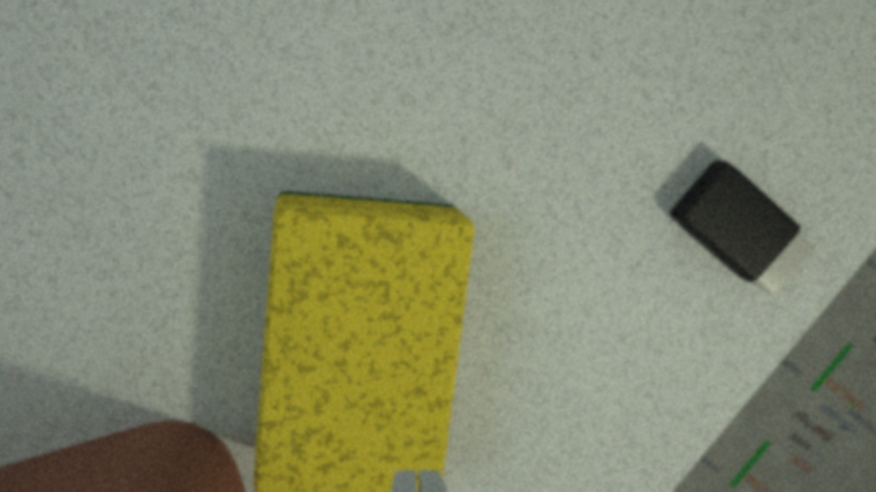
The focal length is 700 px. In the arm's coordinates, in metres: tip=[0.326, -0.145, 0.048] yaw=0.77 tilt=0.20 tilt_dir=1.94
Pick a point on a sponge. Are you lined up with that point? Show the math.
Sponge: pixel (360, 340)
Going straight down, the gripper lands at: (365, 298)
Gap right in the picture ≈ -0.002 m
Gap up in the picture ≈ -0.015 m
Picture right, in the arm's axes = (cos(yaw), sin(yaw)) = (cos(0.77), sin(0.77)) = (0.718, 0.696)
Picture up, in the arm's axes = (-sin(yaw), cos(yaw)) = (-0.696, 0.718)
Move = gap right × picture right + gap up × picture up = -0.002 × (0.718, 0.696) + (-0.015) × (-0.696, 0.718) = (0.009, -0.012) m
Target = tip + move = (0.326, -0.145) + (0.009, -0.012) = (0.335, -0.157) m
Length of the move = √(0.009² + (-0.012)²) = 0.015 m
Lined up (within 0.02 m)? 0.015 < 0.02, so yes
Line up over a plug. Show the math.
Plug: pixel (742, 227)
Going straight down, the gripper lands at: (365, 298)
Gap right in the picture ≈ 0.148 m
Gap up in the picture ≈ 0.018 m
Picture right, in the arm's axes = (cos(yaw), sin(yaw)) = (cos(0.77), sin(0.77)) = (0.718, 0.696)
Picture up, in the arm's axes = (-sin(yaw), cos(yaw)) = (-0.696, 0.718)
Move = gap right × picture right + gap up × picture up = 0.148 × (0.718, 0.696) + 0.018 × (-0.696, 0.718) = (0.094, 0.116) m
Target = tip + move = (0.326, -0.145) + (0.094, 0.116) = (0.420, -0.029) m
Length of the move = √(0.094² + 0.116²) = 0.149 m
Lined up to begin with (within 0.02 m)? 0.149 ≥ 0.02, so no
